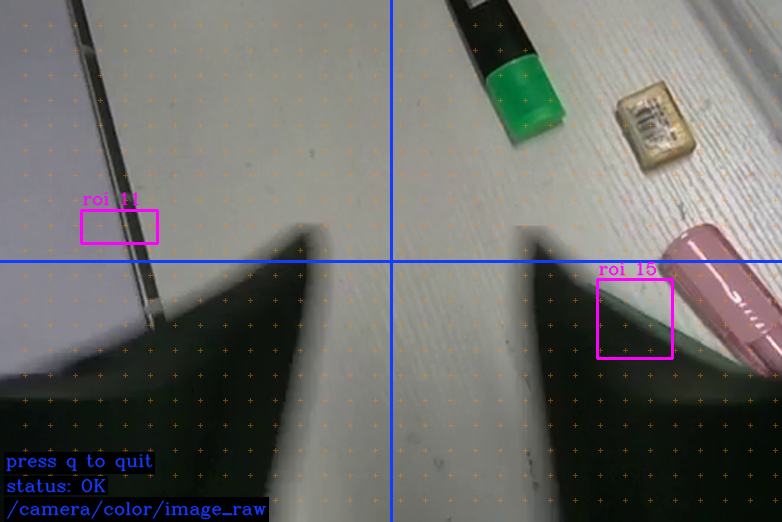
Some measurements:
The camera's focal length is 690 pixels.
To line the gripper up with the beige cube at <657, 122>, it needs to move 9.5 centimeters to the right.
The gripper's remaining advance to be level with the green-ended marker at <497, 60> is 15.6 centimeters.
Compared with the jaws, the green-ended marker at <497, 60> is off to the right.
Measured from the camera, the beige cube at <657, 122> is 29.4 centimeters away.
